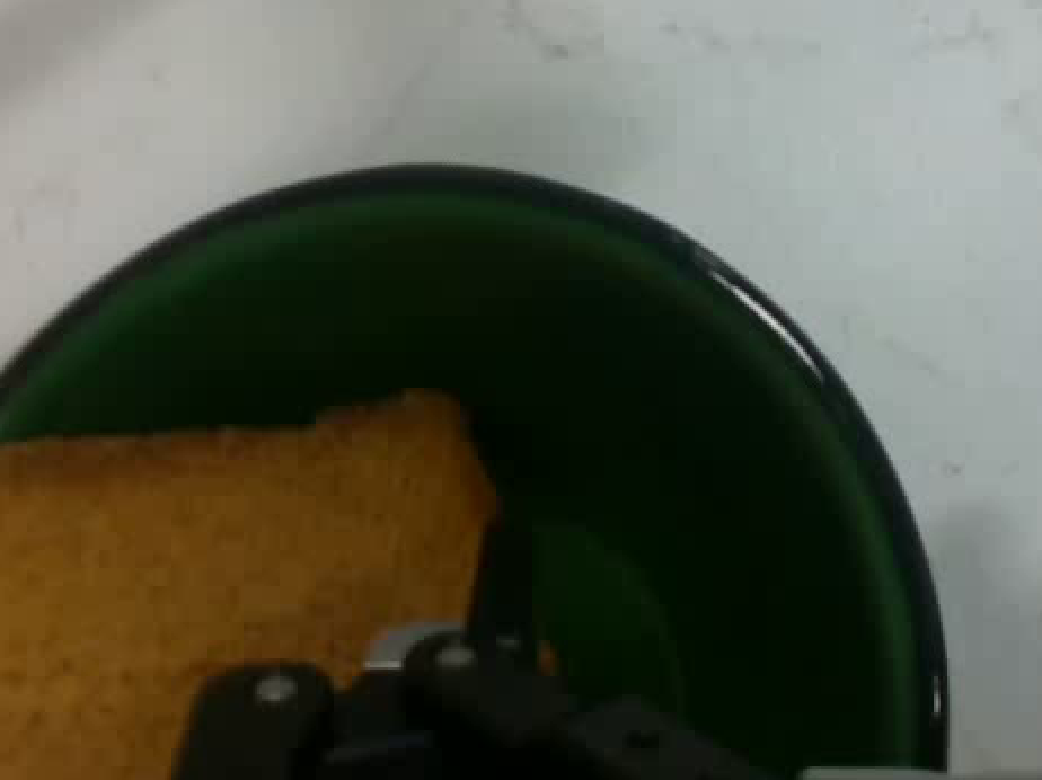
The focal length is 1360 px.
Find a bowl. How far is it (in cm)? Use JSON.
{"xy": [731, 573], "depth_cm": 24.6}
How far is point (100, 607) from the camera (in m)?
0.192
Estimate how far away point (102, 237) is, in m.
0.282
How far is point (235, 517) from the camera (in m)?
0.205
